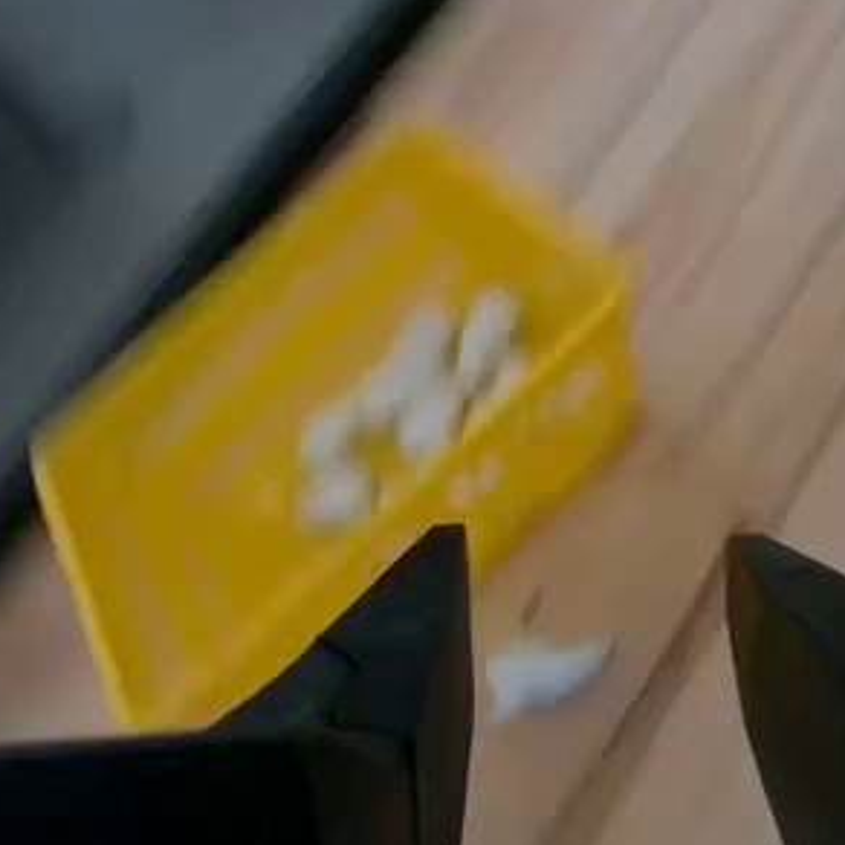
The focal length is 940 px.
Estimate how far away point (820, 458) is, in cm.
23.1
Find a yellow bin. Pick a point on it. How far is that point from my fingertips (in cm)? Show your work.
Where the fingertips would meet: pixel (648, 583), depth ≈ 11.0 cm
Yellow bin: pixel (212, 588), depth ≈ 26.8 cm
Ahead = object depth - fingertip depth = 26.8 - 11.0 = 15.8 cm
Right of the fingertips ≈ -11.0 cm
Down from the fingertips ≈ 2.9 cm
Distance = √(ahead² + right² + down²) = √(15.8² + (-11.0)² + 2.9²) = 19.5 cm
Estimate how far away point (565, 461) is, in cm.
24.3
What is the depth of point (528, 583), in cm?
24.6
